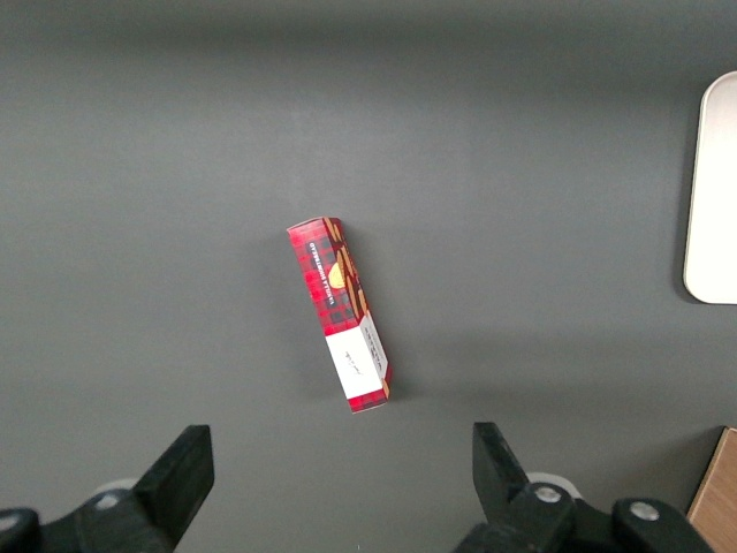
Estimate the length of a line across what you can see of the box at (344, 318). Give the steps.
True size ≈ 21.2 cm
Opposite edges: (311, 219), (375, 407)
Apparent size = √((375 - 311)² + (407 - 219)²) = 199 px
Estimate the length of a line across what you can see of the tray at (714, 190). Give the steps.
True size ≈ 25.3 cm
Opposite edges: (709, 85), (709, 303)
Apparent size = 303 - 85 = 218 px
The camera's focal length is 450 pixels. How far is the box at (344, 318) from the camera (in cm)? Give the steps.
Depth = focal length · true size / apparent size = 450 · 21.2 / 199 = 47.9 cm
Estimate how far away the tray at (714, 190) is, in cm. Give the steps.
Depth = focal length · true size / apparent size = 450 · 25.3 / 218 = 52.2 cm
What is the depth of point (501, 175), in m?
0.543
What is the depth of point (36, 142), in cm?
58.0
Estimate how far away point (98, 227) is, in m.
0.589
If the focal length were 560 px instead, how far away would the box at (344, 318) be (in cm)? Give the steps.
Depth = focal length · true size / apparent size = 560 · 21.2 / 199 = 59.7 cm
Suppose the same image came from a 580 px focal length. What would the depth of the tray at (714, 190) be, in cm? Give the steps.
Depth = focal length · true size / apparent size = 580 · 25.3 / 218 = 67.3 cm
